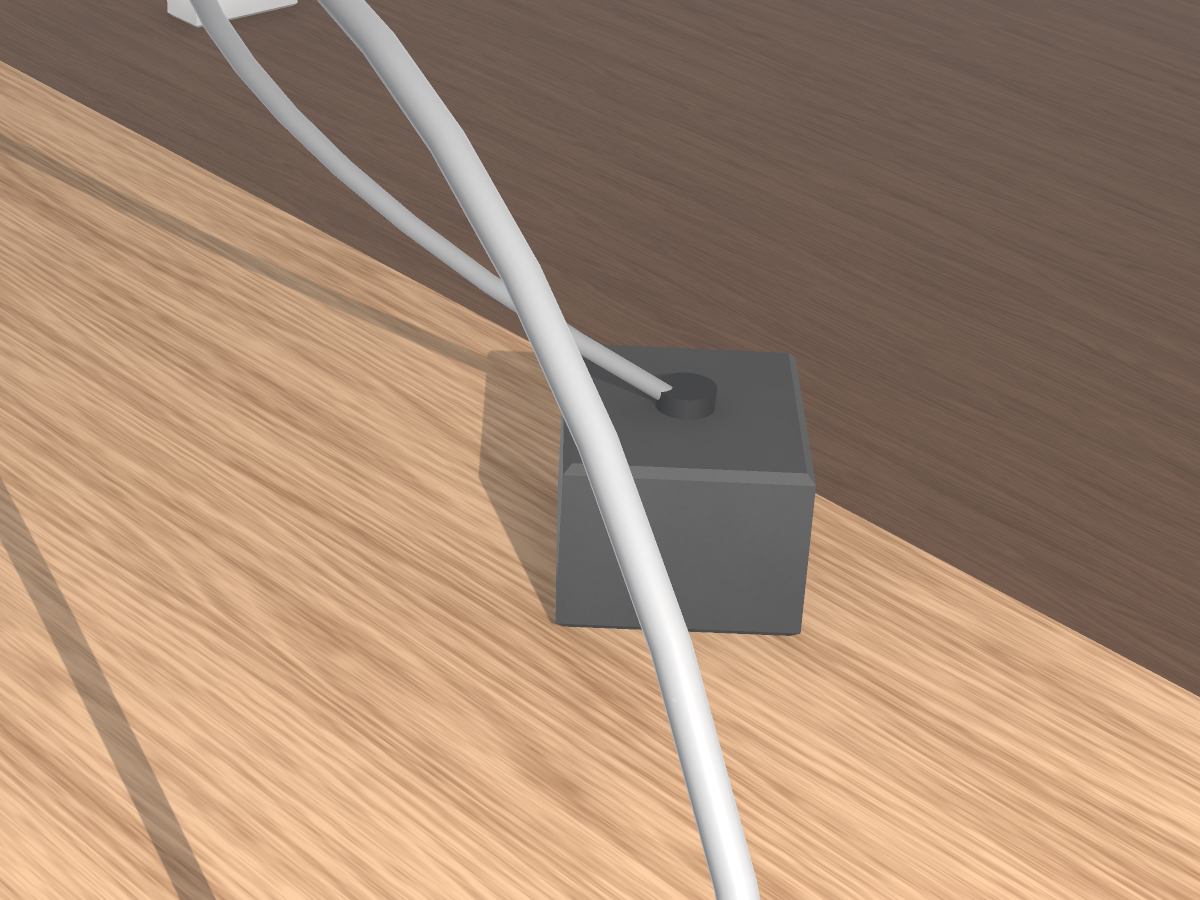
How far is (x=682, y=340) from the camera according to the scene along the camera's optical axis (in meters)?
2.447

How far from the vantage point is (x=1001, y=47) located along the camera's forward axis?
10.597 feet

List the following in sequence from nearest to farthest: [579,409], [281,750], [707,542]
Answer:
1. [579,409]
2. [281,750]
3. [707,542]

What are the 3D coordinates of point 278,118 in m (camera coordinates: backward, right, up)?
(-0.509, -0.063, 0.065)

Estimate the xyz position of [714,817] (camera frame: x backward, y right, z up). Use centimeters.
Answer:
(-26.1, 1.2, -3.7)

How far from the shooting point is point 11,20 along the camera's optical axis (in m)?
3.130

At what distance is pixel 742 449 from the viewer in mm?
583

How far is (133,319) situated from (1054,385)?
1770 millimetres

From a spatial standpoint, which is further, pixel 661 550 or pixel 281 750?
pixel 661 550

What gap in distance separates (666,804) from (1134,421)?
1.875m

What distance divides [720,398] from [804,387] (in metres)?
1.777

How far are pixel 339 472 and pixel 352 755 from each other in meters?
0.123

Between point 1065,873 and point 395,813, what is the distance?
0.445ft

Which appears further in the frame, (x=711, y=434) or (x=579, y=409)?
(x=711, y=434)

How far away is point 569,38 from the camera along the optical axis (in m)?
3.176

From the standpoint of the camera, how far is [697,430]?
589mm

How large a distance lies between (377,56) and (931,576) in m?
0.342

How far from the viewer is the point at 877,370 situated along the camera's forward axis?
2.412 meters

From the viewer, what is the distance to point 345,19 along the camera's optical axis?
31.3 centimetres

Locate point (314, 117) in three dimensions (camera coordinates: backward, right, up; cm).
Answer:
(-290.1, -31.9, 37.2)

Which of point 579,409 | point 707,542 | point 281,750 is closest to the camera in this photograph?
point 579,409

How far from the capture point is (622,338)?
2444 mm

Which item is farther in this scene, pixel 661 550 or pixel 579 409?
pixel 661 550
